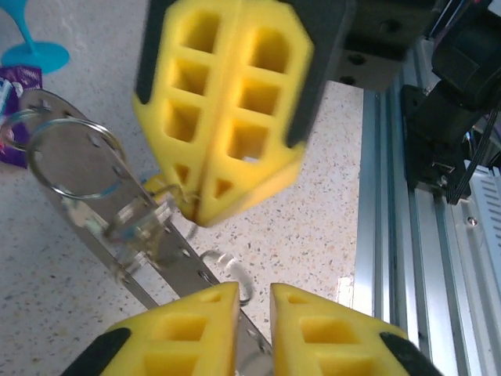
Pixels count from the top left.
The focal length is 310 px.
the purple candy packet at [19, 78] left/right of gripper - left
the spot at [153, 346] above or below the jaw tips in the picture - below
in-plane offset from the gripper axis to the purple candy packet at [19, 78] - left 25.4 cm, up 3.0 cm
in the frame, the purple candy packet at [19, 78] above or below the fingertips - above
